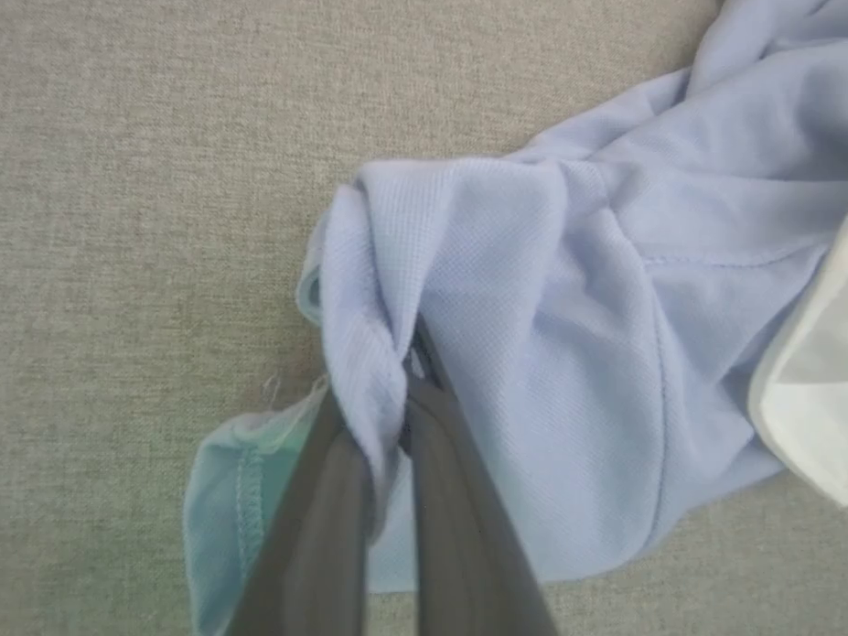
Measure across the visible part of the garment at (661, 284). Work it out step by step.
Physical size ≈ 13.1 cm
Edges: (575, 116), (760, 478)
Size in pixels = √((760 - 575)² + (478 - 116)²) = 407 px
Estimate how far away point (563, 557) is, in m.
0.106
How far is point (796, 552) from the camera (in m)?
0.143
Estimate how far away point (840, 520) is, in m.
0.148
